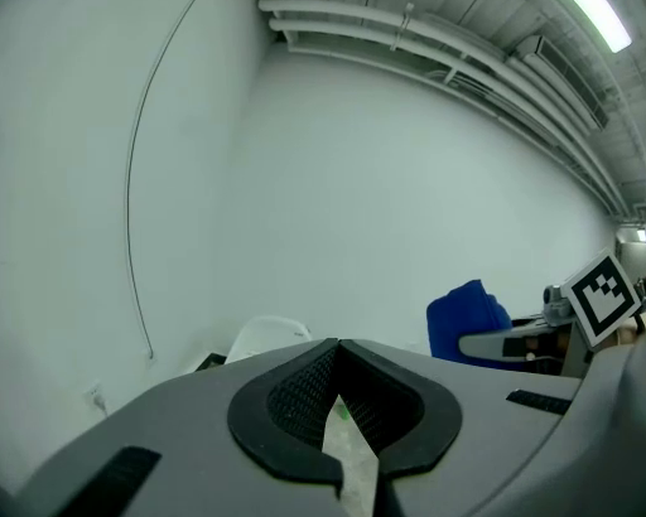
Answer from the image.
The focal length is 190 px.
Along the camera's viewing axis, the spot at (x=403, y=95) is 114.1 cm out.
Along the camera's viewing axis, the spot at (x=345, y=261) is 127.4 cm out.
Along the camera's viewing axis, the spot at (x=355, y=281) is 128.6 cm out.
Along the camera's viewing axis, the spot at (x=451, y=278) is 128.1 cm out.
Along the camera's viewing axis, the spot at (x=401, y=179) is 121.7 cm out.
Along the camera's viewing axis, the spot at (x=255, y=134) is 119.1 cm out.
